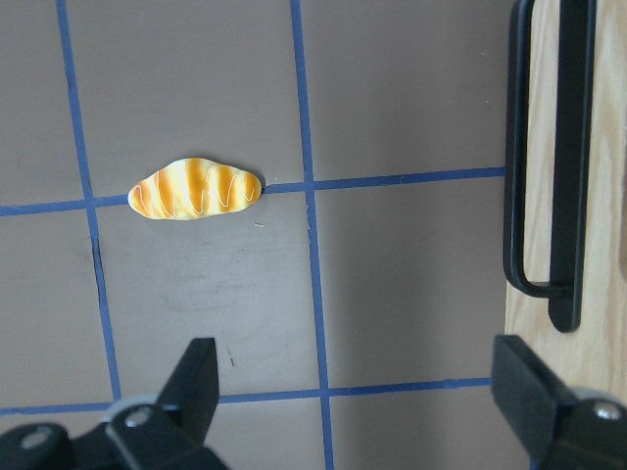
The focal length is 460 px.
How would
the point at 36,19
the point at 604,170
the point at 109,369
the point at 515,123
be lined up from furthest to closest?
the point at 109,369
the point at 36,19
the point at 515,123
the point at 604,170

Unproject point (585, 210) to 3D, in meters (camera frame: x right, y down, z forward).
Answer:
(0.138, -0.012, 0.240)

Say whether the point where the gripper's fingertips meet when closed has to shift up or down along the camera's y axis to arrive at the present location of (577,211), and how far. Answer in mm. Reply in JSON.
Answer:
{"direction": "up", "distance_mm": 50}

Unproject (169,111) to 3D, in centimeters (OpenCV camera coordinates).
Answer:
(-15.9, -12.9, 48.2)

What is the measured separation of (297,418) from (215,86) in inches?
15.03

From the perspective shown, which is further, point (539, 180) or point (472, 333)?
point (472, 333)

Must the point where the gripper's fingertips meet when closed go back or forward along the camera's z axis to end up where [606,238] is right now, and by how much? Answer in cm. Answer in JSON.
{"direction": "forward", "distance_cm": 6.8}

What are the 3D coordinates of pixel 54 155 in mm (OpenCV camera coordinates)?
(-286, -84, 490)

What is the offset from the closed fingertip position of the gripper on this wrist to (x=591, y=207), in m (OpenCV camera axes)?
(0.128, -0.052, 0.078)

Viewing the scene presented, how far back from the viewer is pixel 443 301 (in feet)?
1.670

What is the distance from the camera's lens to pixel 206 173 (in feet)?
1.528

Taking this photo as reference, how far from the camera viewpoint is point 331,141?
1.590 ft

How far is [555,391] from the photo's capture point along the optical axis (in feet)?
0.359

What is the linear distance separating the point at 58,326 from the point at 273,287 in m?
0.251

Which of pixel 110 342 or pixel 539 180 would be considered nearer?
pixel 539 180

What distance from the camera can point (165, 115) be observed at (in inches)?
19.01

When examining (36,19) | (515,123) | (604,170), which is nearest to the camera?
(604,170)

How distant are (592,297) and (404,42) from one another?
0.329 meters

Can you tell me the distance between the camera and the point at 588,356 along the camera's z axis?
0.805 feet

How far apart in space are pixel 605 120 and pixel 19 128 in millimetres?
534

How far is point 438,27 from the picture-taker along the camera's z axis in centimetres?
46.6

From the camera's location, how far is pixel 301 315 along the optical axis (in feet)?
1.686

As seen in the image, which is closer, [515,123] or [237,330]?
[515,123]

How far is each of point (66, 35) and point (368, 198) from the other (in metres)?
0.357

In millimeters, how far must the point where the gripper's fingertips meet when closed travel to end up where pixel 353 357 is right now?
377

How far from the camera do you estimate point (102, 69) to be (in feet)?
1.563

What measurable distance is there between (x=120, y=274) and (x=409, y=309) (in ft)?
1.063
